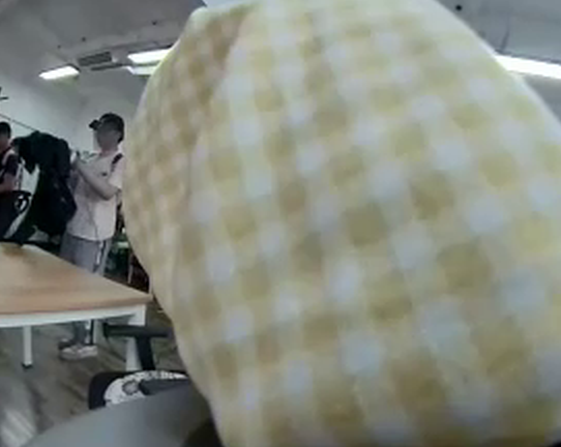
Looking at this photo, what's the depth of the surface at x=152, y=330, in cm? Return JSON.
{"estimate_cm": 132.5}
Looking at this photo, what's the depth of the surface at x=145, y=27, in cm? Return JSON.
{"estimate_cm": 365.0}
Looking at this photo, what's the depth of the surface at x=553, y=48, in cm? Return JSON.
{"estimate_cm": 195.8}
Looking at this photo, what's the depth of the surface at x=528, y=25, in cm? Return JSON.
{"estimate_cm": 190.0}
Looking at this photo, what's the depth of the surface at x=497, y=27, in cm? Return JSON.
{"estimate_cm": 209.7}
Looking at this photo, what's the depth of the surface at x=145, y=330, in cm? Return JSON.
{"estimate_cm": 130.9}
